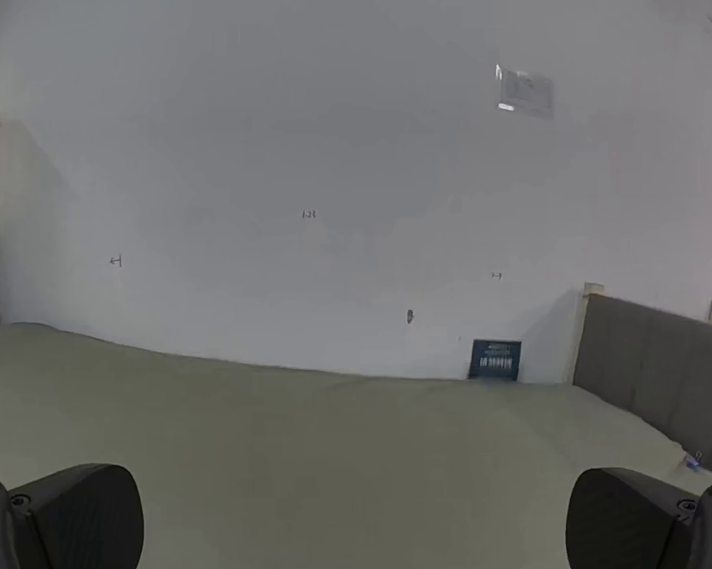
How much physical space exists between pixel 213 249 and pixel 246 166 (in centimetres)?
27.0

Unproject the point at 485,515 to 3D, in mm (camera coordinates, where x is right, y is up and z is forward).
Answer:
(194, -350, 491)

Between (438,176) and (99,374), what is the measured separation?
3.624 ft

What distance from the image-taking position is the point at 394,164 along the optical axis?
43.89 inches

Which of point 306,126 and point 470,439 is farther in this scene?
point 306,126

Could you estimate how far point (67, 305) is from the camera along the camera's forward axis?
1109 mm

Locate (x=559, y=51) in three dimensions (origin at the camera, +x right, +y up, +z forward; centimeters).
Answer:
(72.6, 83.4, 108.7)

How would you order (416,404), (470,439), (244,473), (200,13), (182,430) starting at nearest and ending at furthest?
(244,473) < (182,430) < (470,439) < (416,404) < (200,13)

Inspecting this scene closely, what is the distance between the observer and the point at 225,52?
3.435 ft

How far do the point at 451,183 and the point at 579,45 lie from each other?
784 millimetres

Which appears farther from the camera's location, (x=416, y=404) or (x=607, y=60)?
(x=607, y=60)

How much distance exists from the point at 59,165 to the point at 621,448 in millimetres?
1829

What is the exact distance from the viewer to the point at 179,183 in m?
1.090

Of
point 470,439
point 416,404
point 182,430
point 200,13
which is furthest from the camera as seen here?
point 200,13

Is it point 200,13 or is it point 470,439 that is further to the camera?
point 200,13

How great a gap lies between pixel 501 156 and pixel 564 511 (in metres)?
1.011

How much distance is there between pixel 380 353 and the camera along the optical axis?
3.851 ft

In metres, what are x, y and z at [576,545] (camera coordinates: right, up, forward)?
(0.056, -0.067, 0.073)

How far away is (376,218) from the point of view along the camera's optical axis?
1130 millimetres

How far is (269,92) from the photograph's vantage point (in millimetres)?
1071

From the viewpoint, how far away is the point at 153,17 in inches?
39.84

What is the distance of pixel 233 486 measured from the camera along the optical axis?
1.703 ft

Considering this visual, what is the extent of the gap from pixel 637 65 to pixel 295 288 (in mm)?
1580
